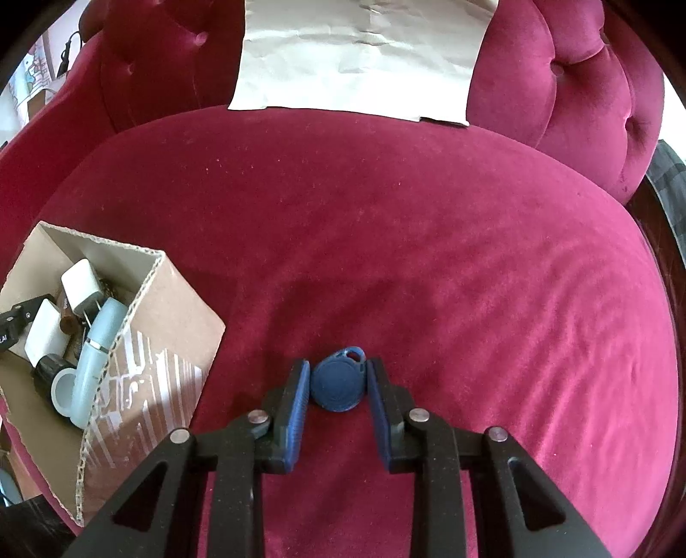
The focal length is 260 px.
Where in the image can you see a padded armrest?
(579, 95)

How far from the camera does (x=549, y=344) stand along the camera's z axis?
132 millimetres

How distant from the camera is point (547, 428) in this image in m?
0.109

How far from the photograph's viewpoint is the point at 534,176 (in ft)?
0.684

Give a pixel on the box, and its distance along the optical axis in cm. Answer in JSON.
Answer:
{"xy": [172, 309], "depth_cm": 8.9}

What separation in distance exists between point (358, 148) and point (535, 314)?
19.6cm

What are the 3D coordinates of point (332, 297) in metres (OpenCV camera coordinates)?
(-0.003, 0.000, 0.147)

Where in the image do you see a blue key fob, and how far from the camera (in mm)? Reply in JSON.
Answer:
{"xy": [339, 384], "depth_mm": 116}

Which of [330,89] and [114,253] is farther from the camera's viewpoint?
[330,89]

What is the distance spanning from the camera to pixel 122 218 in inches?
7.16

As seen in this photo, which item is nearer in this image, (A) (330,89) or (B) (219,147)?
(B) (219,147)

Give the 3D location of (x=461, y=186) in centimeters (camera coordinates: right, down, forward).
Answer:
(10.2, -9.3, 19.0)

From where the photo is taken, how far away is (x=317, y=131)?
0.740 feet

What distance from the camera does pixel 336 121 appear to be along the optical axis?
0.778 ft

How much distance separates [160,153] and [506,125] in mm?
454

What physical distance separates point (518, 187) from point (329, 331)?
0.224m

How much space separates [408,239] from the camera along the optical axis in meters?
0.164

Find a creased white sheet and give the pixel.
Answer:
[360, 56]

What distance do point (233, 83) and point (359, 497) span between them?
48.7cm

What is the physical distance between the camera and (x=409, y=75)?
234 mm

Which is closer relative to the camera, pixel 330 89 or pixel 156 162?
pixel 156 162
